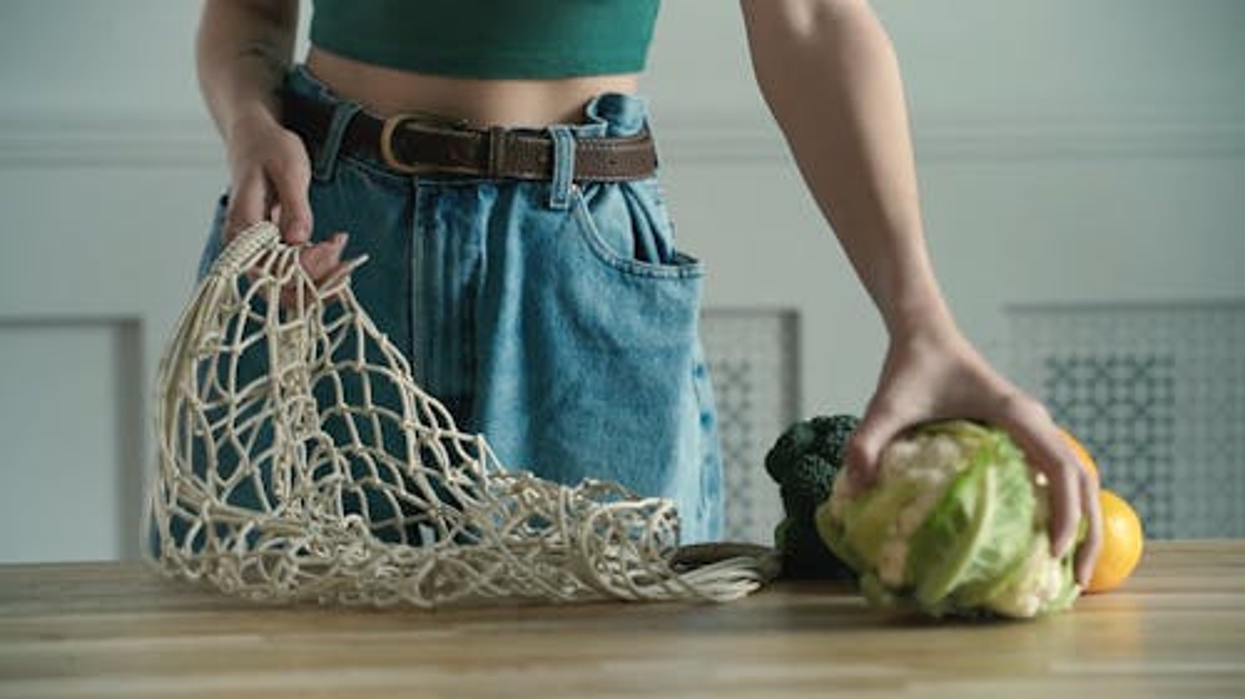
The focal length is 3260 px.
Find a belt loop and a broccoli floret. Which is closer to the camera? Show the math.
Belt loop: at (561, 167), depth ≈ 245.4 cm
Broccoli floret: at (808, 491), depth ≈ 212.9 cm
Depths: 212.9 < 245.4
Answer: broccoli floret
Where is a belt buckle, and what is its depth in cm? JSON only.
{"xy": [409, 120], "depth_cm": 243.9}
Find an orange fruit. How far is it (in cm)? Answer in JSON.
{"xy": [1116, 543], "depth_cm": 205.7}
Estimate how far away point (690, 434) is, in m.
2.548
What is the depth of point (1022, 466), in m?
1.932
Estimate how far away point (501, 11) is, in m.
2.455
